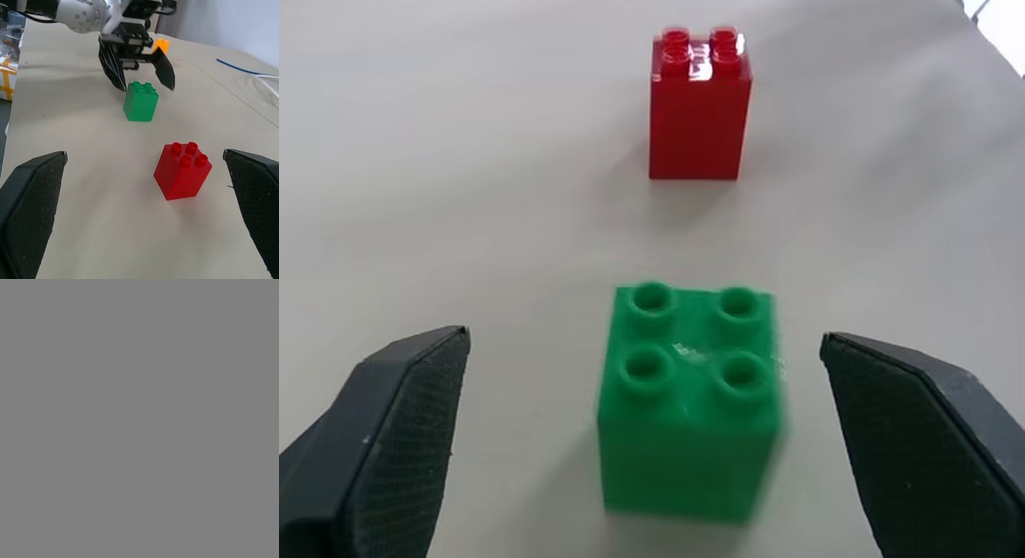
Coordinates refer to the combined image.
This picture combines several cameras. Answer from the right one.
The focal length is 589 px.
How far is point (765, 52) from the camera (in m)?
0.27
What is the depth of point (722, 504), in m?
0.11
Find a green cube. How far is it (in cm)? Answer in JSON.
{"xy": [693, 400], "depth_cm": 9.9}
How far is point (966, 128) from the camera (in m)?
0.21
